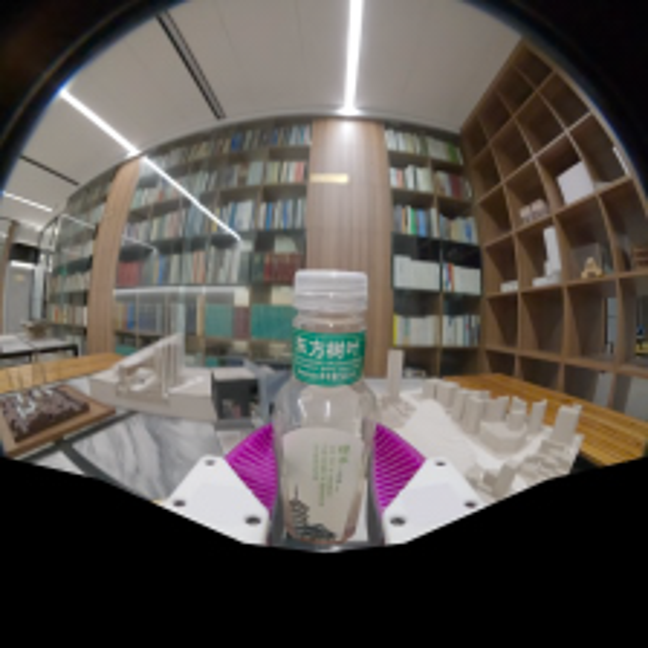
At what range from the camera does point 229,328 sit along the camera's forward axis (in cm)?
215.6

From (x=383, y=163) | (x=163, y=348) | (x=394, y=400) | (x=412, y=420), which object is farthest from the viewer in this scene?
(x=383, y=163)

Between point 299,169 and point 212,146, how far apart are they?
1148 millimetres

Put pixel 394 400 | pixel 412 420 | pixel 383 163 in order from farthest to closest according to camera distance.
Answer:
pixel 383 163 > pixel 394 400 > pixel 412 420

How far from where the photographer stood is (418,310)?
245.1cm

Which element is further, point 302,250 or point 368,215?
point 302,250

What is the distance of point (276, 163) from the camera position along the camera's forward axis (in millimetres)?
2098

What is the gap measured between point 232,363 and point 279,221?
142.9 cm

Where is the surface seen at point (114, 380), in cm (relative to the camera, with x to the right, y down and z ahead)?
(-71.6, 19.5, 61.2)

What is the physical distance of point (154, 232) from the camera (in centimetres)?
214.8

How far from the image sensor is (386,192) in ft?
6.831

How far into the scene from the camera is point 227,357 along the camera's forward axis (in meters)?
2.404

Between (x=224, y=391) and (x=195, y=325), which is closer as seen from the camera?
(x=224, y=391)

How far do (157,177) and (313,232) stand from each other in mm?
2144

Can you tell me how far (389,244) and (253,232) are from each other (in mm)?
1224

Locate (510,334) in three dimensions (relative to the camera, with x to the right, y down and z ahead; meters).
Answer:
(1.875, 0.110, 2.036)

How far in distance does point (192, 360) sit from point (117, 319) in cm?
115.9

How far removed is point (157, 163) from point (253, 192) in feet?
5.130

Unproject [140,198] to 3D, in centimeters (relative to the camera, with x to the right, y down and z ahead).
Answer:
(-223.3, -151.6, 213.6)

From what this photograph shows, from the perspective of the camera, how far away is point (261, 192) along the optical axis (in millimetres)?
2152

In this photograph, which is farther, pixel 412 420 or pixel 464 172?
pixel 464 172

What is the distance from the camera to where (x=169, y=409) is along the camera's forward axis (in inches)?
25.17

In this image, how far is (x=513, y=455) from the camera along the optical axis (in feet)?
1.339
